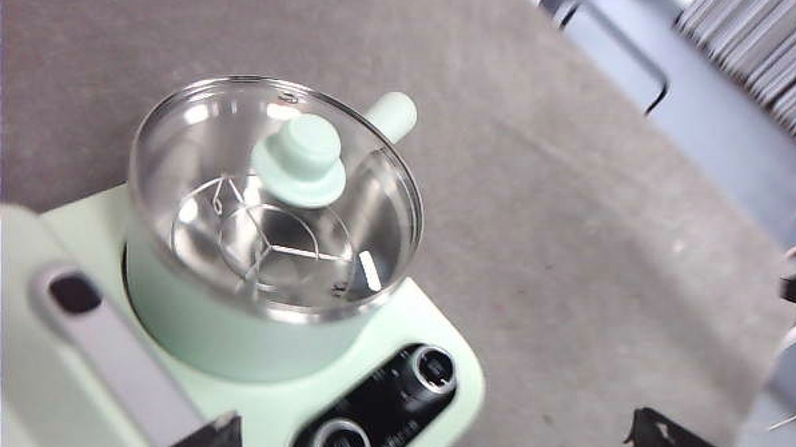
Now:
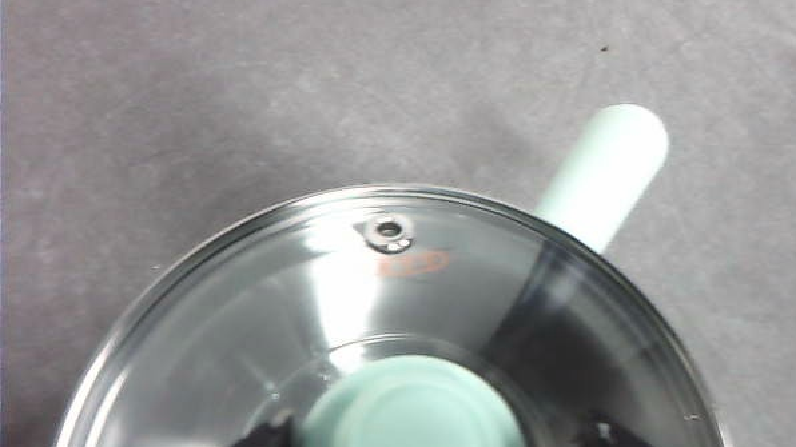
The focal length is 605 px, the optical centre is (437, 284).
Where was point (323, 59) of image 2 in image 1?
[211, 55]
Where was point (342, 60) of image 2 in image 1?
[224, 59]
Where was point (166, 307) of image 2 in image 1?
[181, 101]
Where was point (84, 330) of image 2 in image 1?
[32, 177]
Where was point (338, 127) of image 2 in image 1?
hidden
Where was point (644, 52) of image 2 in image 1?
[416, 101]
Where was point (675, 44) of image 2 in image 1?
[434, 101]
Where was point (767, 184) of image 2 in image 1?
[478, 183]
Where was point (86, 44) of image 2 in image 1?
[37, 6]
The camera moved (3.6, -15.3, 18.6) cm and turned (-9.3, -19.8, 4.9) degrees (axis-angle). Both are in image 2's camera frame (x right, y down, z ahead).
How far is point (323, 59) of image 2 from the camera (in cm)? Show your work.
In image 1: (211, 55)
Lens distortion: small
Corrected for the turn = (211, 55) rotated by (9.3, 19.8, -4.9) degrees = (399, -33)
Shift in y = -33 - 59 = -92 px
Pixels from centre = -33 - 284 = -317 px
Depth = (focal length × move down - pixels from centre × move ahead) / shift = (605 × (-15.3) - (-317) × 18.6) / (-92) = (-9256.5 - (-5896.2)) / (-92) = -3360.3 / (-92) = 36.5 cm
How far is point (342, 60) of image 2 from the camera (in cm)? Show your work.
In image 1: (224, 59)
Lens distortion: small
Corrected for the turn = (224, 59) rotated by (9.3, 19.8, -4.9) degrees = (412, -31)
Shift in y = -31 - 60 = -91 px
Pixels from centre = -31 - 284 = -315 px
Depth = (focal length × move down - pixels from centre × move ahead) / shift = (605 × (-15.3) - (-315) × 18.6) / (-91) = (-9256.5 - (-5859)) / (-91) = -3397.5 / (-91) = 37.3 cm
